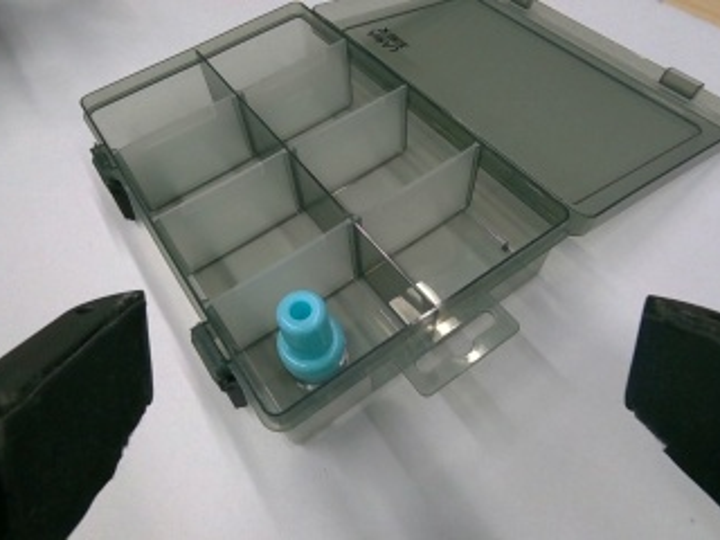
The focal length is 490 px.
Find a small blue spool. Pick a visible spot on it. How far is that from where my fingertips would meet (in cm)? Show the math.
Where the fingertips would meet: pixel (377, 298), depth ~ 11.2 cm
Small blue spool: pixel (311, 340), depth ~ 17.0 cm
Forward = object depth - fingertip depth = 17.0 - 11.2 = 5.8 cm
Right of the fingertips ~ -1.8 cm
Down from the fingertips ~ 1.8 cm
Distance = sqrt(forward**2 + right**2 + down**2) = sqrt(5.8**2 + (-1.8)**2 + 1.8**2) = 6.3 cm
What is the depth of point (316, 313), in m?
0.168
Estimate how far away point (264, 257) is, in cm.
23.0
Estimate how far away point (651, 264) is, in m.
0.211
